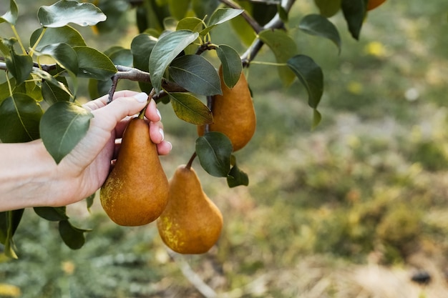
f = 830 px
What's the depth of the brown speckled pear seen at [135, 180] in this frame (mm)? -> about 869 mm
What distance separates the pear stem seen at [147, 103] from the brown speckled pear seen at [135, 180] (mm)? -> about 87 mm
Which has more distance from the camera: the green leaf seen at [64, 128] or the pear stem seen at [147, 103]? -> the pear stem
